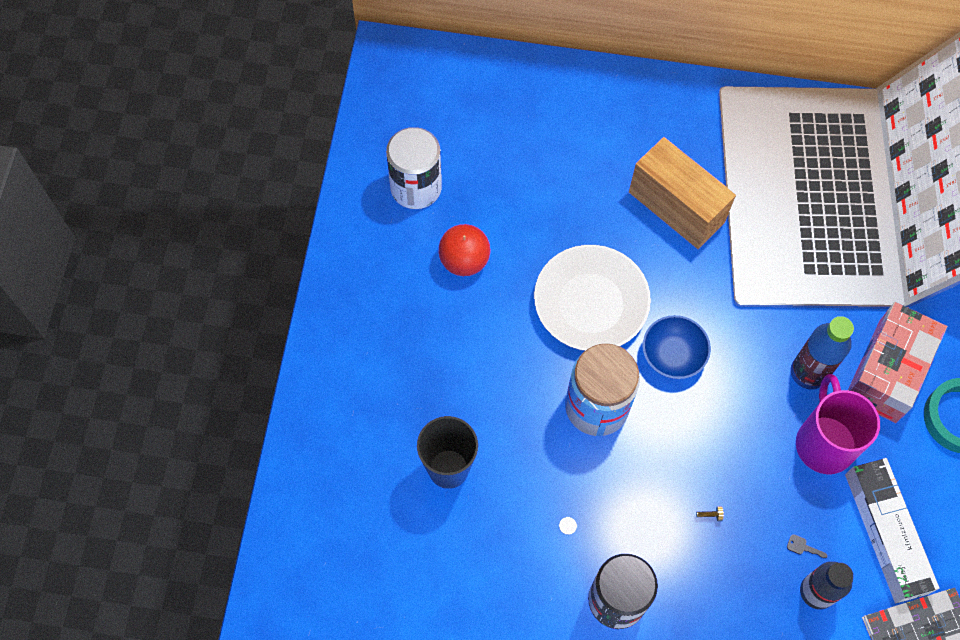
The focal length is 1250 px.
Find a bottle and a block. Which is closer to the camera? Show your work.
Bottle: pixel (827, 585), depth ≈ 151.3 cm
Block: pixel (681, 192), depth ≈ 172.4 cm
Depths: 151.3 < 172.4
Answer: bottle
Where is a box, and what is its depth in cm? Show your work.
Position in the image: (897, 360)
Edge pixels: (875, 407), (918, 313)
Size in pixels = √((918 - 875)² + (407 - 313)²) = 103 px
True size ≈ 13.9 cm
Depth = focal length × true size / size in pixels = 1250 × 13.9 / 103 = 168.7 cm
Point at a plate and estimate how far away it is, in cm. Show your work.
Position in the image: (592, 297)
Edge pixels: (535, 297), (649, 297)
Size in pixels = 649 - 535 = 114 px
True size ≈ 15.7 cm
Depth = focal length × true size / size in pixels = 1250 × 15.7 / 114 = 172.1 cm
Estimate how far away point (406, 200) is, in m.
1.78
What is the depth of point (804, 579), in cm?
159.1
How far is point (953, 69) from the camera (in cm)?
174.1
